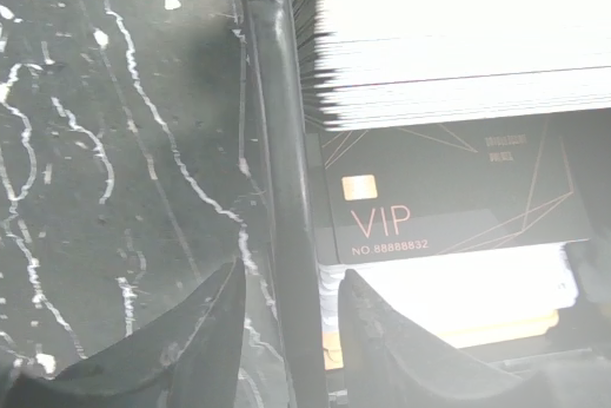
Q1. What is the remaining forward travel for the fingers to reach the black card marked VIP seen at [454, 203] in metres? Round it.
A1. Approximately 0.03m.

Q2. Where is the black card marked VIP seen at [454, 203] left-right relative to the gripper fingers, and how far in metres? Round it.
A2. 0.06m to the right, roughly.

